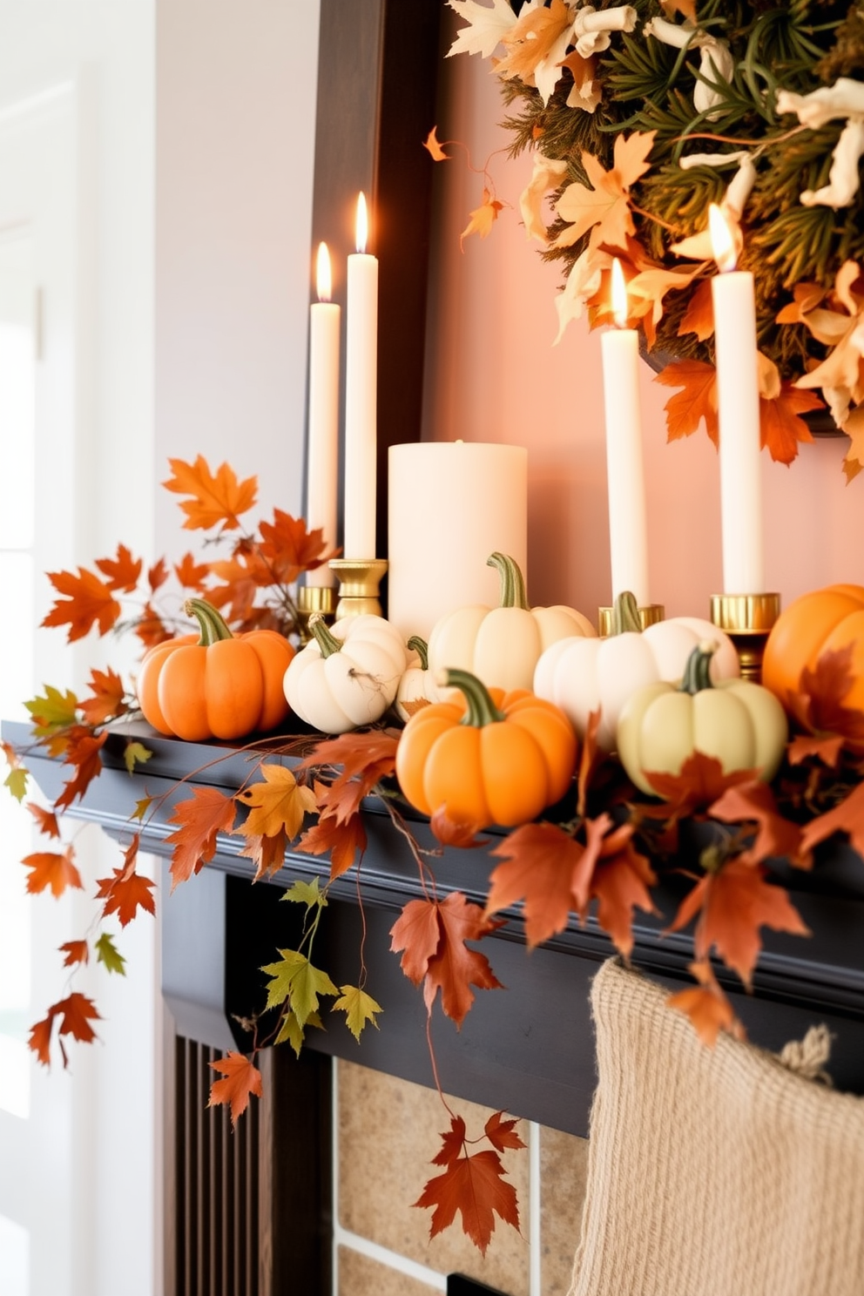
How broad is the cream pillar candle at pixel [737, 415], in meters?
0.019m
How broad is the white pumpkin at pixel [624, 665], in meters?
0.107m
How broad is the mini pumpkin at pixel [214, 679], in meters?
0.091m
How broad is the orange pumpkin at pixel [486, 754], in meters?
0.093m
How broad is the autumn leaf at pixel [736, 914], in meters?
0.058m
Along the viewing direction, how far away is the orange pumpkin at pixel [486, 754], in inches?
33.1in
